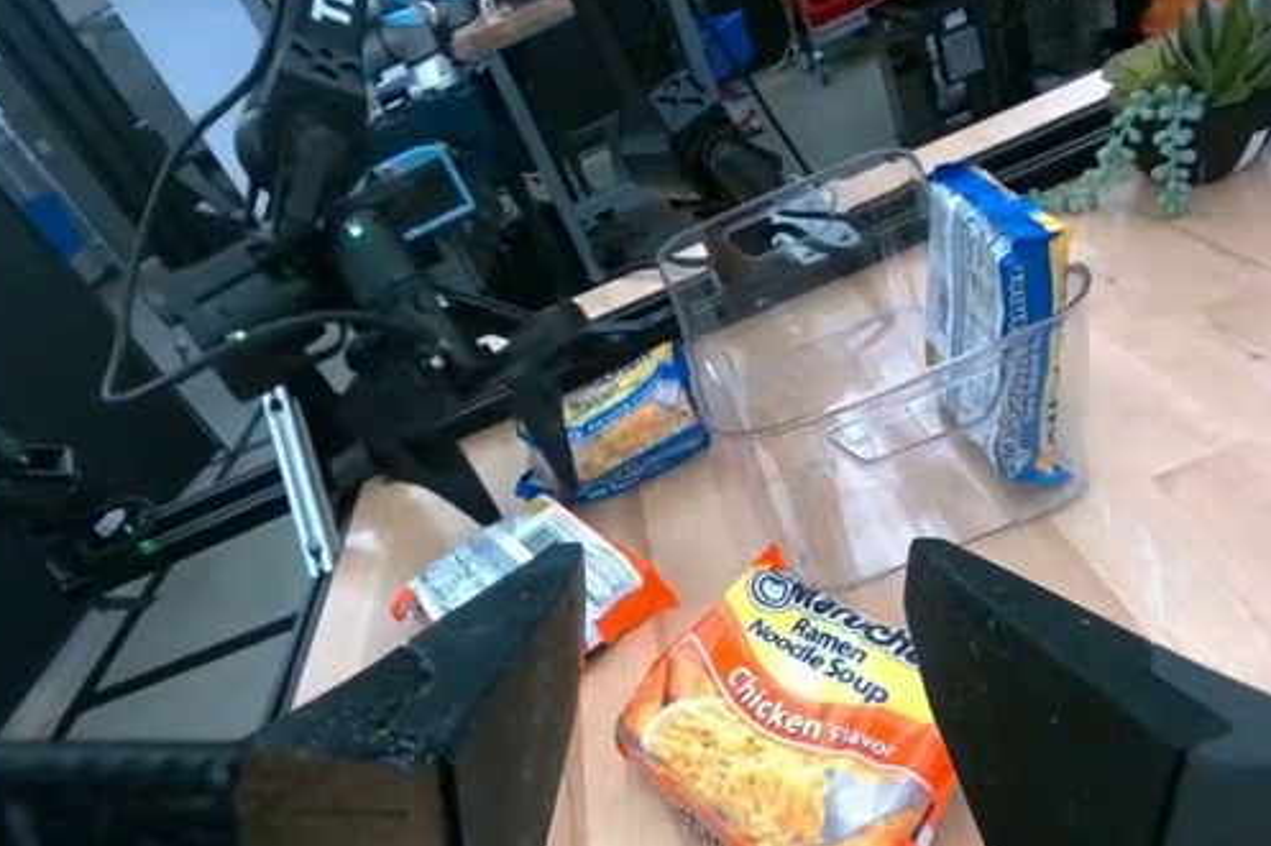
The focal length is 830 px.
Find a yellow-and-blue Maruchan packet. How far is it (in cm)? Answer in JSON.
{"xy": [998, 236], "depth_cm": 34.1}
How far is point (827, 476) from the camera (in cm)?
34.1
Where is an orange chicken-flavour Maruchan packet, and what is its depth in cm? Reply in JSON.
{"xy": [776, 729], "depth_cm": 30.3}
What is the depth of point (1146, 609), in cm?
31.9
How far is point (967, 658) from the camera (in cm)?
8.8
